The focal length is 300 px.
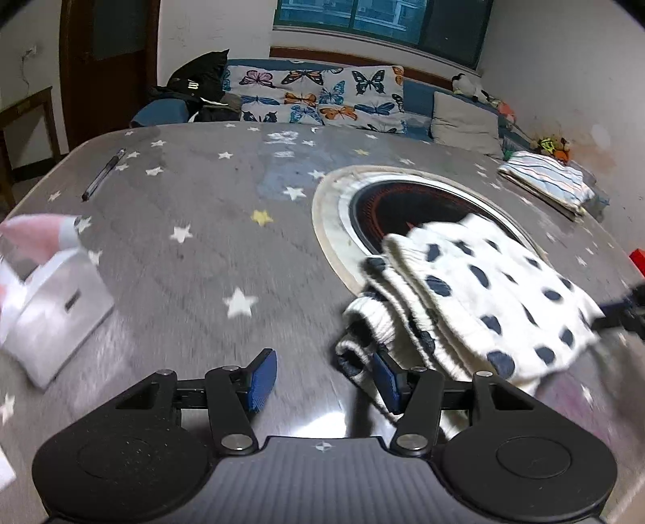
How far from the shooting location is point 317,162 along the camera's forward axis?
0.391 meters

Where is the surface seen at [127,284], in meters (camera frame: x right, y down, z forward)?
(-0.151, 0.000, 0.195)

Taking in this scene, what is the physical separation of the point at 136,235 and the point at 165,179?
0.115 metres

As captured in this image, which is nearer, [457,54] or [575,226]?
[575,226]

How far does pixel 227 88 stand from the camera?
1.465m

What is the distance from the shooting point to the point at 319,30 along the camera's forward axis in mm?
1848

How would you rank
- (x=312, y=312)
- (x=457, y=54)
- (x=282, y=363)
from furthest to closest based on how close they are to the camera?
(x=457, y=54) → (x=312, y=312) → (x=282, y=363)

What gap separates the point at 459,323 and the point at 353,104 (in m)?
1.895

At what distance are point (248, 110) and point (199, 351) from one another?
1673mm

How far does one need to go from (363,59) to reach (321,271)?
2426 mm

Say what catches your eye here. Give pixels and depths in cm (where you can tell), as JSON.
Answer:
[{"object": "pen", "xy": [103, 174], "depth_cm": 30.4}, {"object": "grey star-print table cover", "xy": [194, 210], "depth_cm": 27.1}, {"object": "white tissue box", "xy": [57, 310]}]

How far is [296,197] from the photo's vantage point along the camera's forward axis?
312 mm

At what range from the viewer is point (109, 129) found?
1.683 metres

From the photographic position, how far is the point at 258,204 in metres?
0.291

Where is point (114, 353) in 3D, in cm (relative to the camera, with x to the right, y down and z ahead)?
(-13.5, 4.4, 15.4)

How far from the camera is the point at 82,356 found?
14.6 cm

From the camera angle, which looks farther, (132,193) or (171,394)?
(132,193)

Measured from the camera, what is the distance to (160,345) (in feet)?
0.547
